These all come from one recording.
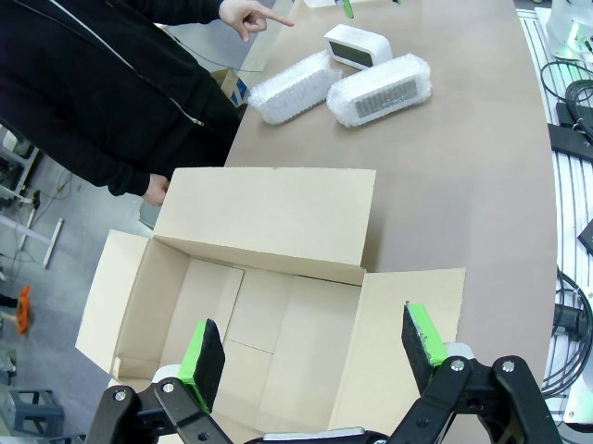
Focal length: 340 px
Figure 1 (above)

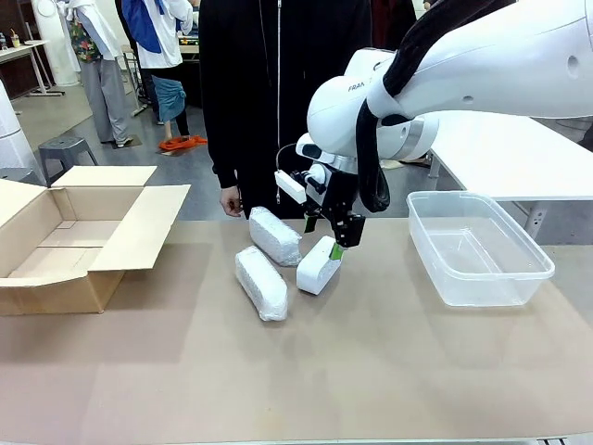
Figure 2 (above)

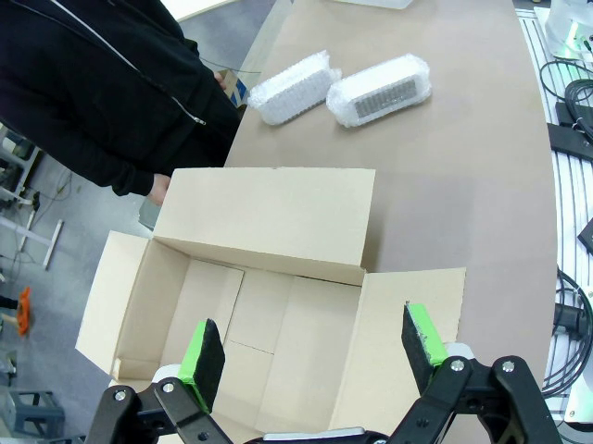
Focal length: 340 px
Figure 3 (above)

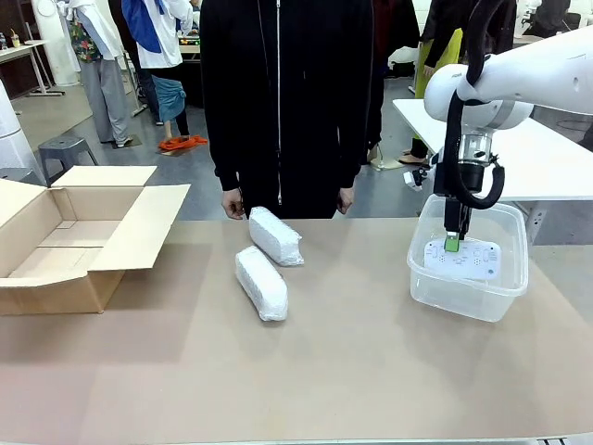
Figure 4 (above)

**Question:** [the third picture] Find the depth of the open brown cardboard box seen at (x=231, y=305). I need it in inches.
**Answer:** 20.7

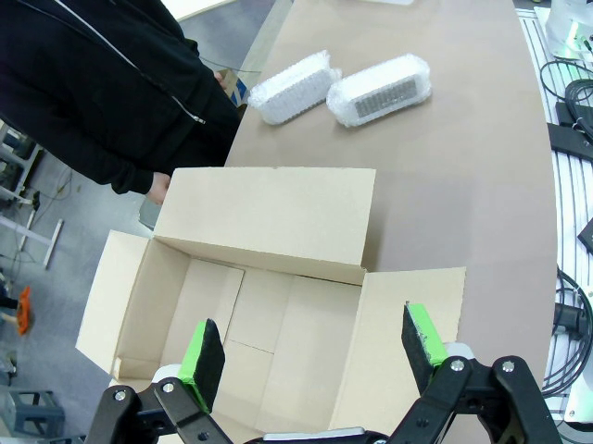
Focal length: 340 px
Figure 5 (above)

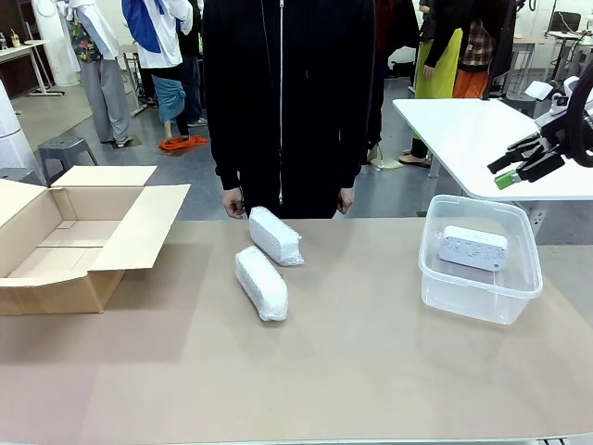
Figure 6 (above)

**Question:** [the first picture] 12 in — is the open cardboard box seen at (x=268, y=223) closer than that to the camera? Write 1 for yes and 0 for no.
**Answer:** 0

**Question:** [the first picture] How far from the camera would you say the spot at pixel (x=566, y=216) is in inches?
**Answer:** 19.0

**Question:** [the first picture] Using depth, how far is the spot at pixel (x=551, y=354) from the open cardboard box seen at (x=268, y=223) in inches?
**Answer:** 19.7

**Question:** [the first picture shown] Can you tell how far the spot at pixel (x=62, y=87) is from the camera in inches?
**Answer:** 21.0

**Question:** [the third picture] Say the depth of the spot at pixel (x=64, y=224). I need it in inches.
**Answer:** 105.1

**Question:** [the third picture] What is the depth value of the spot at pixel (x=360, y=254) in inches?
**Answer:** 14.5

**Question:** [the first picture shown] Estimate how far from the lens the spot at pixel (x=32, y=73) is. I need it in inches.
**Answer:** 18.2

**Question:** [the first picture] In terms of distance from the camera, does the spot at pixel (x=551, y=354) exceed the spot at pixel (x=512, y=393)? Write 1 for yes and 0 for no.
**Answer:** 1

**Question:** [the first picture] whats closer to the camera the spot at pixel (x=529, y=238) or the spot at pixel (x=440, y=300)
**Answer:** spot at pixel (x=440, y=300)

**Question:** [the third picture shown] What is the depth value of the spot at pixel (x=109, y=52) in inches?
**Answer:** 22.3

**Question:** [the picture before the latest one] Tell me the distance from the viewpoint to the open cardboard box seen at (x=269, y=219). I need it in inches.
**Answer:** 17.0

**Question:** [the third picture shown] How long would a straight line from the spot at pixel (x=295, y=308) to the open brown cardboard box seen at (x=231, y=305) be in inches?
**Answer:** 4.5

